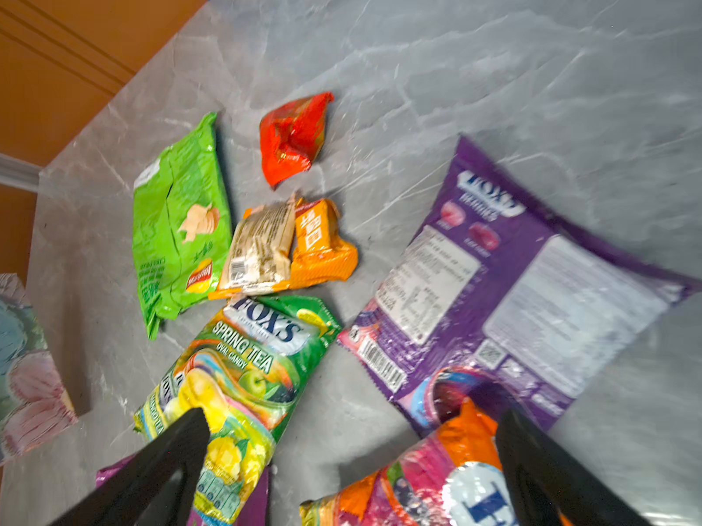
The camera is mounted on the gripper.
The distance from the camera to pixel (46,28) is 44 centimetres.
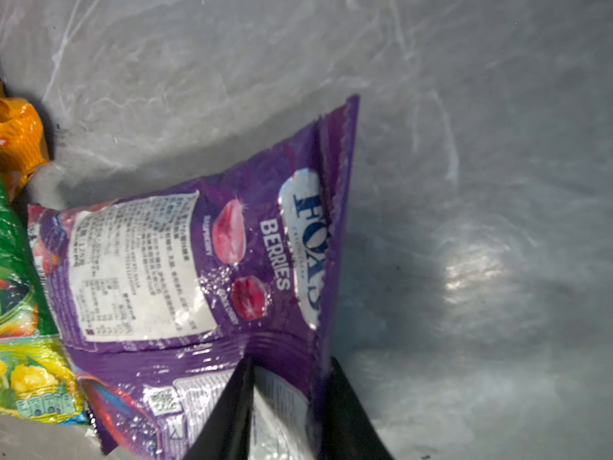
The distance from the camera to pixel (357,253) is 10 centimetres.
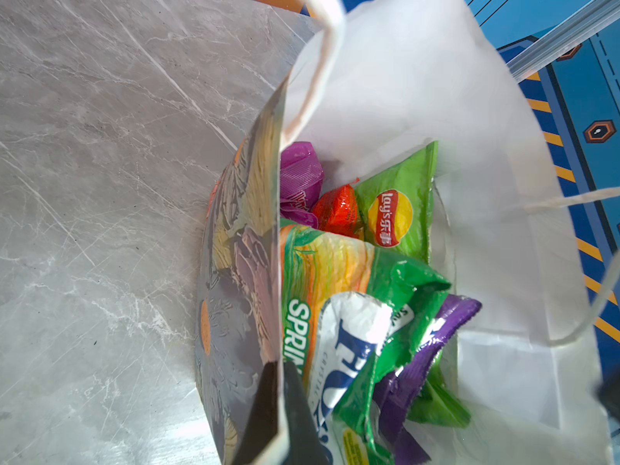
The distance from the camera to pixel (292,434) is 6 centimetres.
